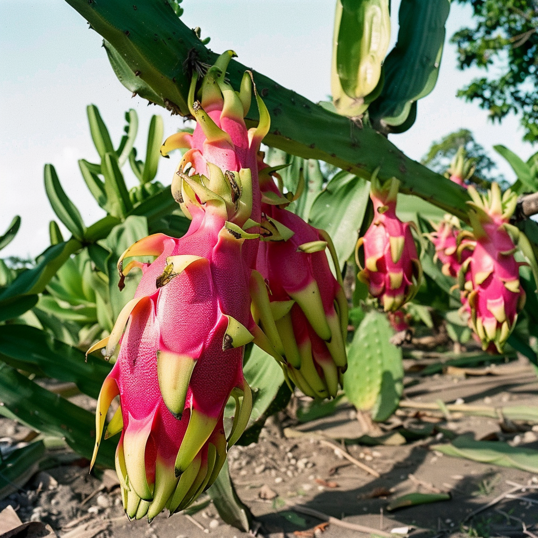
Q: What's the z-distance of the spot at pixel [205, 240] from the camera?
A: about 39.6 cm
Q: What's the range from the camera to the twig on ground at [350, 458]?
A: about 101.3 cm
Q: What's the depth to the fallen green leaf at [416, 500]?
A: about 83.3 cm
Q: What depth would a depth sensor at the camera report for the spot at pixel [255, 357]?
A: about 68.1 cm
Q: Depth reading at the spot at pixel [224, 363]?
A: about 37.8 cm
